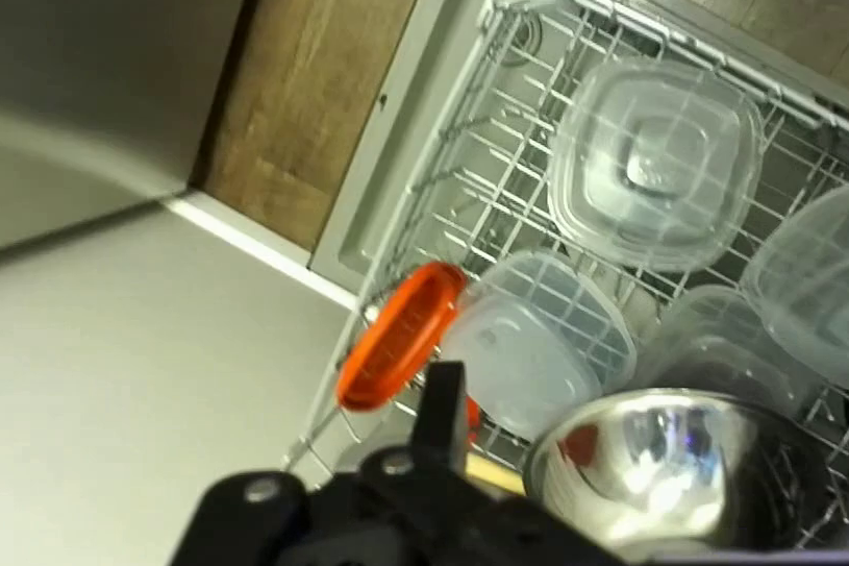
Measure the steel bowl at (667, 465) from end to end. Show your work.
Physical size ≈ 26.8 cm
Edge pixels: (524, 477), (824, 464)
Apparent size = √((824 − 524)² + (477 − 464)²) = 300 px
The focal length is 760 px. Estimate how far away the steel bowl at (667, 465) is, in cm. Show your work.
Depth = focal length × physical size ÷ apparent size = 760 × 26.8 ÷ 300 = 67.9 cm
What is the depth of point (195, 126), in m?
1.226
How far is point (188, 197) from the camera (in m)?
1.352
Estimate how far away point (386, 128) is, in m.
1.096
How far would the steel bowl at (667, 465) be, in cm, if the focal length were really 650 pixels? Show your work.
Depth = focal length × physical size ÷ apparent size = 650 × 26.8 ÷ 300 = 58.1 cm
